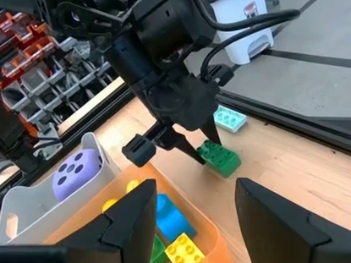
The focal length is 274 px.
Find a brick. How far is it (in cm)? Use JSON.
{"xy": [221, 157], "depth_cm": 37.8}
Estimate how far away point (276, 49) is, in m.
2.063
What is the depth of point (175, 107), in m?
0.304
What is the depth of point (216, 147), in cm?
39.3
